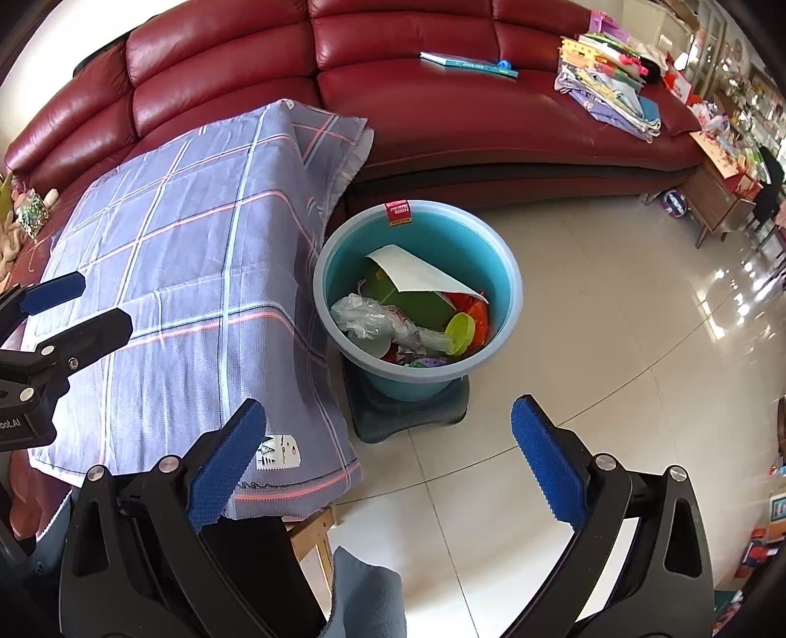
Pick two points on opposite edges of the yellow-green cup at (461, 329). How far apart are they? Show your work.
Physical span ≈ 5.5 cm
Edges: (449, 354), (469, 314)
Apparent span = √((469 - 449)² + (354 - 314)²) = 45 px
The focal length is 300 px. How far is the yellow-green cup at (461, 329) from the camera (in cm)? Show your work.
Depth = focal length × physical span / apparent span = 300 × 5.5 / 45 = 36.7 cm
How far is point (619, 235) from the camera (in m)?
0.933
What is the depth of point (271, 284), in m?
0.262
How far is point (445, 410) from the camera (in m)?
0.587
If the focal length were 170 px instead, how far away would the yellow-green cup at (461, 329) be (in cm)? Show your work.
Depth = focal length × physical span / apparent span = 170 × 5.5 / 45 = 20.8 cm
